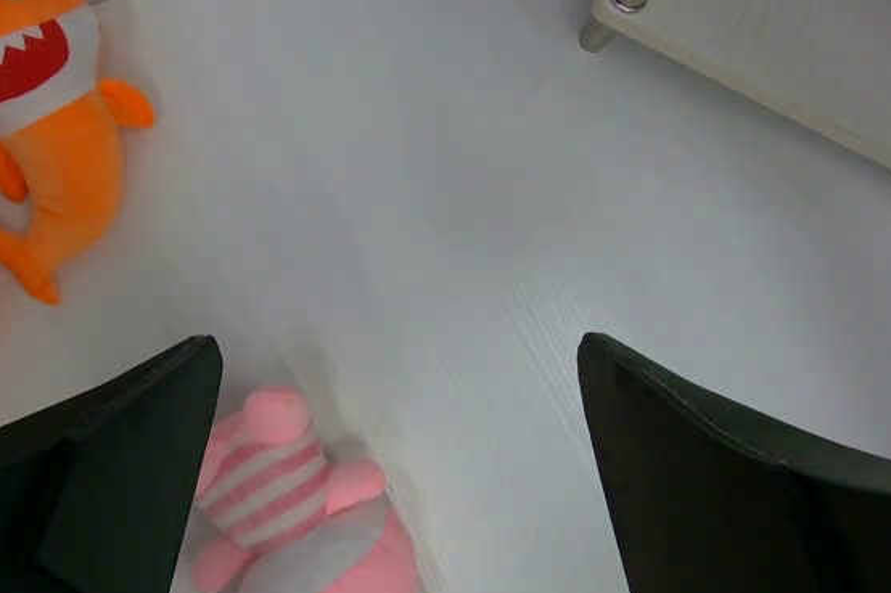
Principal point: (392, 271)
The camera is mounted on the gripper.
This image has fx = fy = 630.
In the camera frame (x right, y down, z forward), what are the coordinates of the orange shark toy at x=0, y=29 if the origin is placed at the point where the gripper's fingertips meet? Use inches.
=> (-9.4, -6.5, 8.9)
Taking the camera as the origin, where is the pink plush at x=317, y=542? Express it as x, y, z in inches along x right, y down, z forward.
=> (-1.8, 6.4, 14.8)
